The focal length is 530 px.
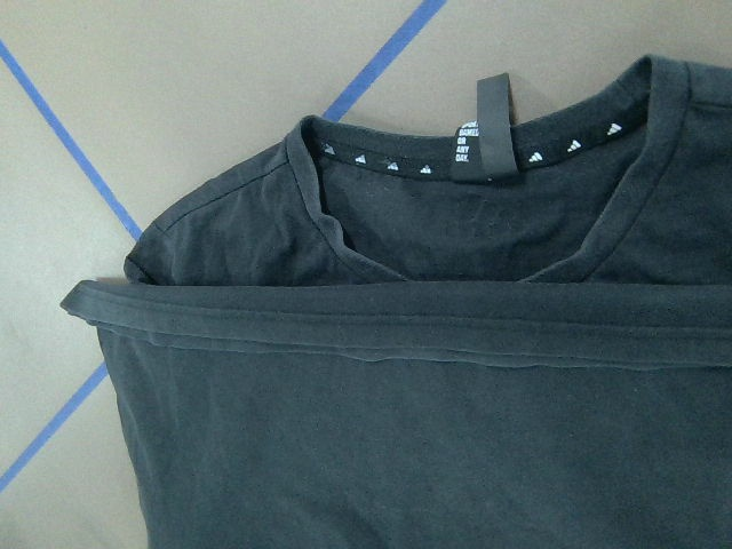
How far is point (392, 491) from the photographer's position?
1.069ft

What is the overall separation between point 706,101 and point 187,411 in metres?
0.36

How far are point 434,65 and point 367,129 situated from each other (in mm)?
49

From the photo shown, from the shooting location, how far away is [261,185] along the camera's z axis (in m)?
0.33

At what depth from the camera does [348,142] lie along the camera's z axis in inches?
11.99

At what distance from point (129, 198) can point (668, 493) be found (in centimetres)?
38.4

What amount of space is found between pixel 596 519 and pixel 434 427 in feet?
0.32

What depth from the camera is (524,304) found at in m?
0.28

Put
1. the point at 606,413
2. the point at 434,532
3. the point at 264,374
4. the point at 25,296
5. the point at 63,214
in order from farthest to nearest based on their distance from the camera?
1. the point at 25,296
2. the point at 63,214
3. the point at 264,374
4. the point at 434,532
5. the point at 606,413

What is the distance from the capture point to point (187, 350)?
371 millimetres

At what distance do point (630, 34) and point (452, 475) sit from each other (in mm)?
250

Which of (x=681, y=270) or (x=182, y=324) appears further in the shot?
(x=182, y=324)

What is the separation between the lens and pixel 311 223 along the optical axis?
1.049ft

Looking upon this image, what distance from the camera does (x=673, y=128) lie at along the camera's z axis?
24.3 cm

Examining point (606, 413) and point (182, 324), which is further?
point (182, 324)

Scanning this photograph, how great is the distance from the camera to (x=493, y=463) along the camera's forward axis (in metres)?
0.30

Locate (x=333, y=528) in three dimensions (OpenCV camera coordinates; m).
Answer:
(-0.022, 0.169, 0.349)

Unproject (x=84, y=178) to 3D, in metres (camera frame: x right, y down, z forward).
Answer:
(-0.215, -0.071, 0.401)

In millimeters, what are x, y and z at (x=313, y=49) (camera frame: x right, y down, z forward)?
(-32, -132, 312)

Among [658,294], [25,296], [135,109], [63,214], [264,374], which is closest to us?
[658,294]

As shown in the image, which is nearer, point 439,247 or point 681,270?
point 681,270

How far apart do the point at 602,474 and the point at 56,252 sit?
421 millimetres

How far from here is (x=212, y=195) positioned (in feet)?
1.14
